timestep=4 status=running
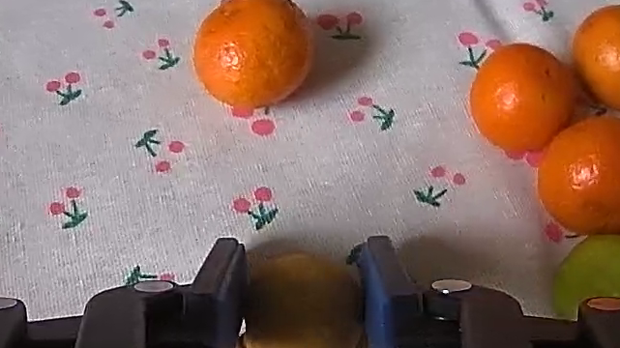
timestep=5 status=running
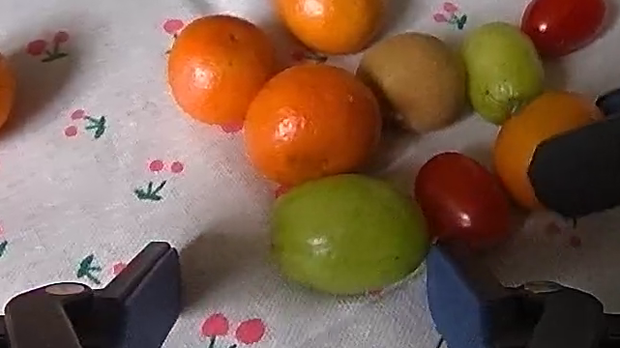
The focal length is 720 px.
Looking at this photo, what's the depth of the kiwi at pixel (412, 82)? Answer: 18.2 centimeters
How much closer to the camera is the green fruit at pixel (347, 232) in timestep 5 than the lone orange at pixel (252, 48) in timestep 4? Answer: 3.3 centimeters
